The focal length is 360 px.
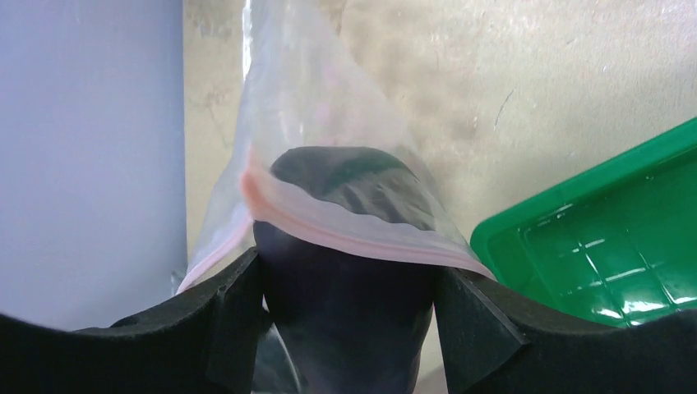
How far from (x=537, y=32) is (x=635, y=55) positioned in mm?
62

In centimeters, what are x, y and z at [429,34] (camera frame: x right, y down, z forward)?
(6.3, -14.1, 29.9)

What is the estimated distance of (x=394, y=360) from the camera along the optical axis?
0.425 ft

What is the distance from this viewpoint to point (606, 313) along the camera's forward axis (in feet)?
0.788

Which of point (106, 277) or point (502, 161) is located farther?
point (106, 277)

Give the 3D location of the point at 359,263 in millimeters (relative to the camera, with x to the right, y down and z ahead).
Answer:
(1, 19, 112)

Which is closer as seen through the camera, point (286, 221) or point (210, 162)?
point (286, 221)

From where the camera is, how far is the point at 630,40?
0.221 metres

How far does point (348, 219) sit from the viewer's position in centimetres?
11.4

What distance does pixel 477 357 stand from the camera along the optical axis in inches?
3.87

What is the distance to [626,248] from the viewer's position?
230mm

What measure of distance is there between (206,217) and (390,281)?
460mm

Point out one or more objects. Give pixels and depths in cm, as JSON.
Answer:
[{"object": "purple eggplant", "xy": [344, 316], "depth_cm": 12.0}, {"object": "zip-top bag", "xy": [330, 99], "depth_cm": 36.8}, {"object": "green tray", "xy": [608, 238], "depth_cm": 23.6}]

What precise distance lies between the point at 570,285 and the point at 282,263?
0.225 m

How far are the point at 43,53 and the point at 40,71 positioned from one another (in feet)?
0.070

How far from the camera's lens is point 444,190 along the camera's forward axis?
0.996 ft

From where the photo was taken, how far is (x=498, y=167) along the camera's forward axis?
276mm
